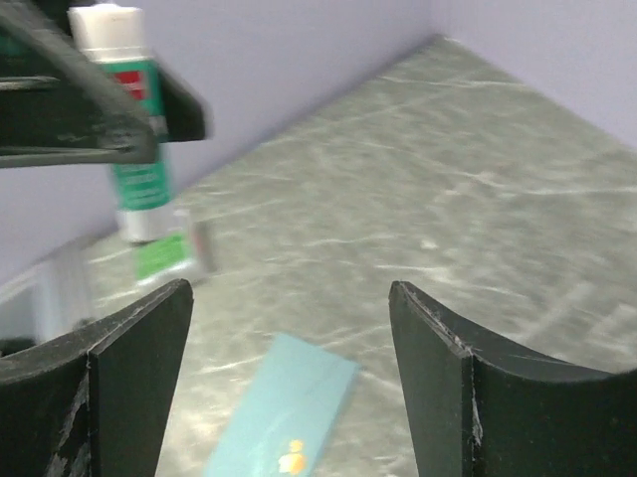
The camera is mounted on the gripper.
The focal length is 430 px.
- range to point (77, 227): 69.4 cm
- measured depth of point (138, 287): 61.8 cm
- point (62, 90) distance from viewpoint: 12.5 cm
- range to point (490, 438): 6.9 cm
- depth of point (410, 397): 12.0 cm
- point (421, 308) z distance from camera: 11.2 cm
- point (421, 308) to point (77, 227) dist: 72.0 cm
